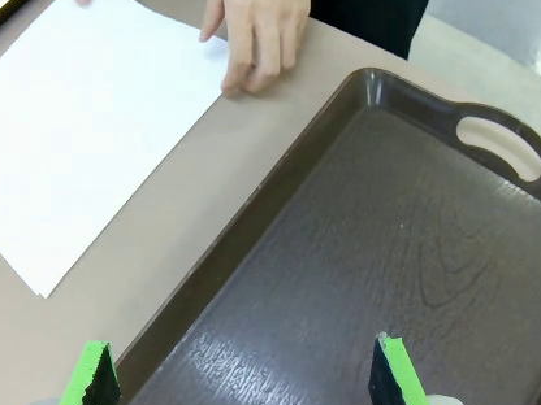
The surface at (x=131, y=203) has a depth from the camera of 38.9 centimeters.
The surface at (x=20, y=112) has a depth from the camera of 45.1 centimeters.
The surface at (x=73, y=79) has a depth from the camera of 46.1 centimeters.
